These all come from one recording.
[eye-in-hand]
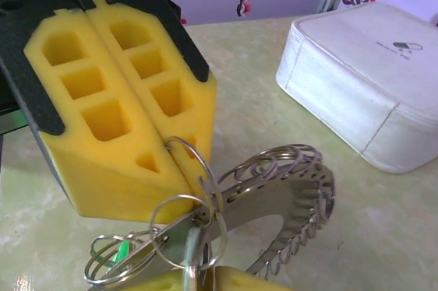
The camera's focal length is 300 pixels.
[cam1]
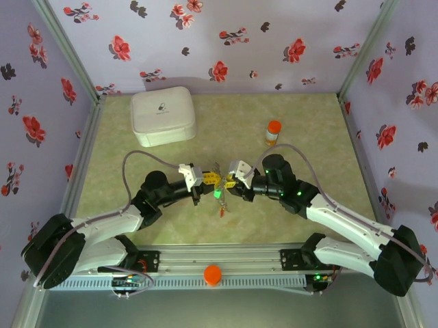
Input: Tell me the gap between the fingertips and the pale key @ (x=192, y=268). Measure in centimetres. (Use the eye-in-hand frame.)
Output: From the fingertips, the distance to the pale key @ (x=192, y=268) comes to 2.1cm.
